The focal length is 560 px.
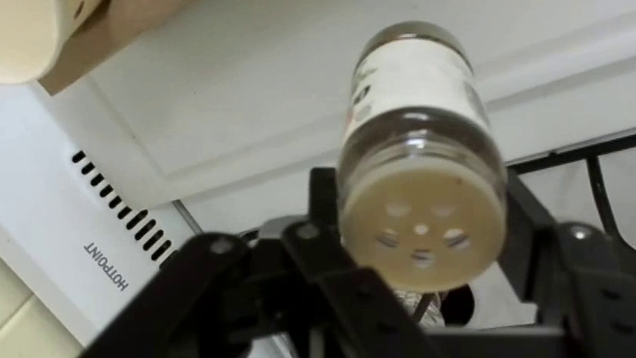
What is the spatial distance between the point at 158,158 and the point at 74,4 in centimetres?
19.6

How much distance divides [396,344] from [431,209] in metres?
0.06

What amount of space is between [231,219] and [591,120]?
0.27 meters

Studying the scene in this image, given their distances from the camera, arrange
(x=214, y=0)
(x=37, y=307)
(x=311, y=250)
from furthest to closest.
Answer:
1. (x=37, y=307)
2. (x=214, y=0)
3. (x=311, y=250)

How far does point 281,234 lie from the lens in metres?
0.13

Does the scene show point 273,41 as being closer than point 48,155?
Yes

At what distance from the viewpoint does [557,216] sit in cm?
39.4

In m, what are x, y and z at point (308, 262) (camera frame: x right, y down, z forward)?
(-0.002, 0.017, 0.114)

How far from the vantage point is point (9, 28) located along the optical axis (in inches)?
9.07

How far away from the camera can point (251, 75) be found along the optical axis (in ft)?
1.05

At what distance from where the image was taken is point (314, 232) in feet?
0.41

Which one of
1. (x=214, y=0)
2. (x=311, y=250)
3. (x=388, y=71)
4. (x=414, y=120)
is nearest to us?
(x=311, y=250)

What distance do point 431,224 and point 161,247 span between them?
349 millimetres

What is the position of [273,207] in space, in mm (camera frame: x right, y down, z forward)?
(-35, 22, 439)

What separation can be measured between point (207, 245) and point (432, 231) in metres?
0.06

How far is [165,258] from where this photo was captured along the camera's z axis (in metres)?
0.46

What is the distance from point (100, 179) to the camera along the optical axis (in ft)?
1.38

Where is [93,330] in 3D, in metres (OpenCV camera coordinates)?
(-0.168, 0.113, 0.425)

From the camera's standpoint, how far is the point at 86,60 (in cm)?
24.6

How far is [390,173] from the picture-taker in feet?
0.45

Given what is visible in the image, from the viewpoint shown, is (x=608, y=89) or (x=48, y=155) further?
(x=48, y=155)

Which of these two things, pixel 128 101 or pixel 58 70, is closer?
pixel 58 70

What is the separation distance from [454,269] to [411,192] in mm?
25
